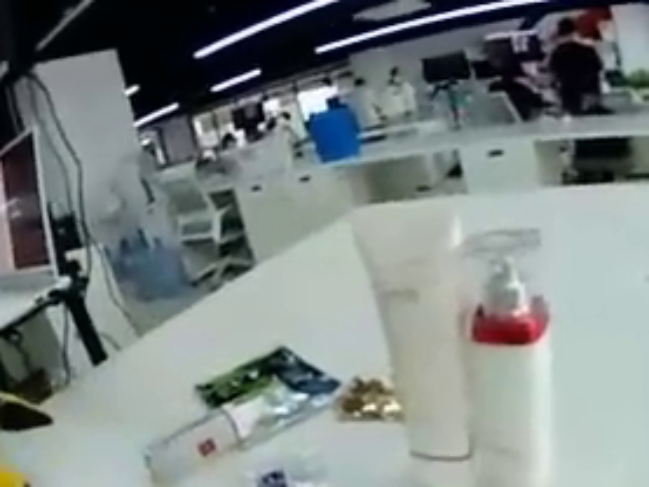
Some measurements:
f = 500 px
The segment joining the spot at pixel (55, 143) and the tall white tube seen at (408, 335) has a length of 4774 mm.
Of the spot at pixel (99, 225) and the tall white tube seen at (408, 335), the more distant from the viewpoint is the spot at pixel (99, 225).
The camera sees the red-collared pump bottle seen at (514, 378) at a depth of 225 mm.
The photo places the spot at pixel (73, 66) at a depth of 4291 mm.
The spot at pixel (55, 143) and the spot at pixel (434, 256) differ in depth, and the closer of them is the spot at pixel (434, 256).
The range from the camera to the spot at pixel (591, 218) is 780 mm.
